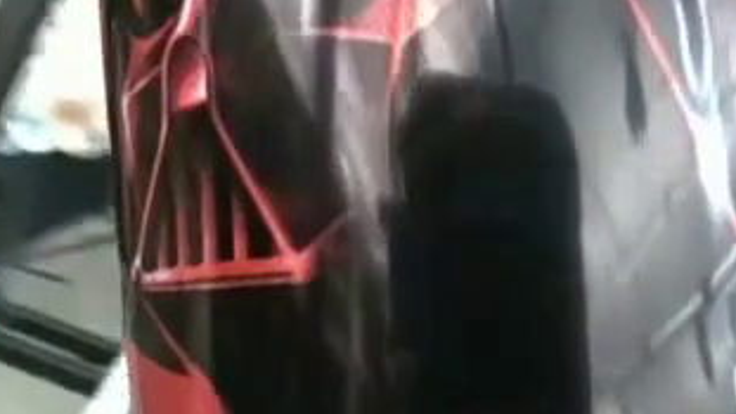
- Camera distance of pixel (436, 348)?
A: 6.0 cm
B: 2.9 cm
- A
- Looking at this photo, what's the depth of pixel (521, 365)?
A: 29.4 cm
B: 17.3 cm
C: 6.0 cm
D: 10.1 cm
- C
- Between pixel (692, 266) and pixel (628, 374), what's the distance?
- 1.1 cm.
